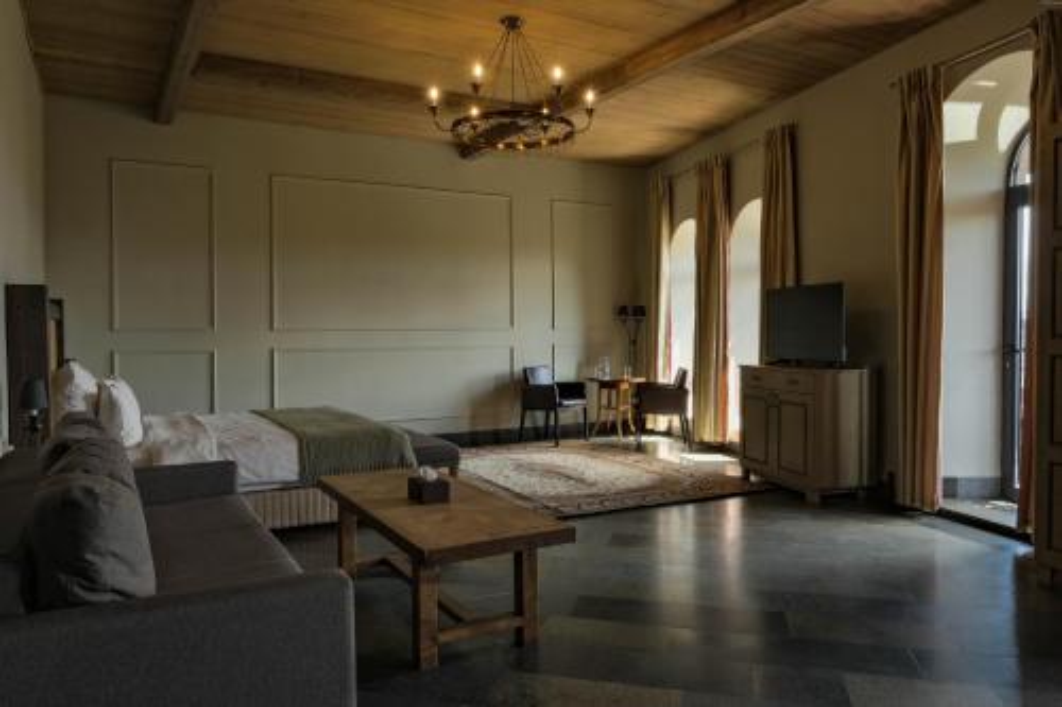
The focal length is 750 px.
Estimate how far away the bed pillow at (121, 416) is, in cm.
370.9
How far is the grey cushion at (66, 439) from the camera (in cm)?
272.7
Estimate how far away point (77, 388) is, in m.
3.762
